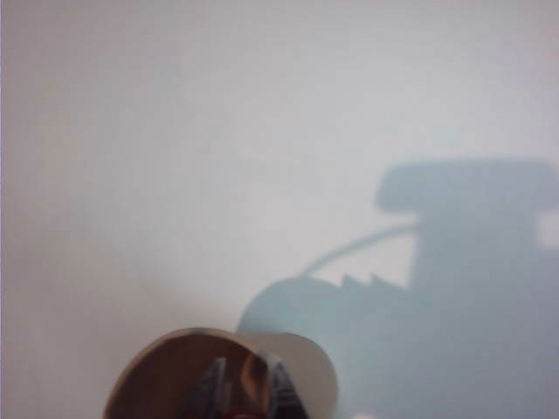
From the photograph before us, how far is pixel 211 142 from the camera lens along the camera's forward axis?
264mm

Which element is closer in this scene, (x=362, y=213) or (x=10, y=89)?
(x=362, y=213)

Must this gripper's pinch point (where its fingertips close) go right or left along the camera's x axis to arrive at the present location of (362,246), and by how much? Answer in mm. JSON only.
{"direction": "right", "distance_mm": 52}

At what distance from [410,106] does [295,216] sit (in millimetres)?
91

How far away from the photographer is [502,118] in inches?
8.19

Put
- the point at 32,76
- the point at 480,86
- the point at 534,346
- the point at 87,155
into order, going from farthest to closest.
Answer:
1. the point at 32,76
2. the point at 87,155
3. the point at 480,86
4. the point at 534,346

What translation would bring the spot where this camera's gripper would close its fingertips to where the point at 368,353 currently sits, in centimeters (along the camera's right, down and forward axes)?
(5.3, 3.9, 11.2)

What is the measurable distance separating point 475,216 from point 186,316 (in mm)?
175

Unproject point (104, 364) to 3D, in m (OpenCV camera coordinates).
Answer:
(-0.116, 0.101, 0.258)

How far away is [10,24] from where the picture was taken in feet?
1.187

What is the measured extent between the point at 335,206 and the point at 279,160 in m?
0.047

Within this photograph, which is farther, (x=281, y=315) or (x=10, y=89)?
(x=10, y=89)

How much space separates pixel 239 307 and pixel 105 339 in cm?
9.8

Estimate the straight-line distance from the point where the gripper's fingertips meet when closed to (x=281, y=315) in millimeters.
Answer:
133

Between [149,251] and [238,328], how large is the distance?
0.266ft

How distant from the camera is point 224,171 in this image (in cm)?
25.7

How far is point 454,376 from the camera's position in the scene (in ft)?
0.635

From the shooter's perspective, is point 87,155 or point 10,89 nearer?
point 87,155

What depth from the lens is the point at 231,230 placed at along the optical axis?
9.74 inches

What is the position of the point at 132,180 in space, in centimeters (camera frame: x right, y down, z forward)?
(-10.7, -2.0, 28.0)

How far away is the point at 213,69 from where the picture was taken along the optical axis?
0.275 metres

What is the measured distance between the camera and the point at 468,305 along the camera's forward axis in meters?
0.197

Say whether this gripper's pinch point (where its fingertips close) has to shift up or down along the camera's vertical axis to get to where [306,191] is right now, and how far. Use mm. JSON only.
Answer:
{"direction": "up", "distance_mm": 47}

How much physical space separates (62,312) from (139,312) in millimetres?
64

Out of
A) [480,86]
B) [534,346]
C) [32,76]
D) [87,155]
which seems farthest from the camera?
[32,76]

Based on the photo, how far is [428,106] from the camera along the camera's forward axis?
222 mm

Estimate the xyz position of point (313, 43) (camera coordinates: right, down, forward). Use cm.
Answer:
(1.8, -10.5, 25.3)
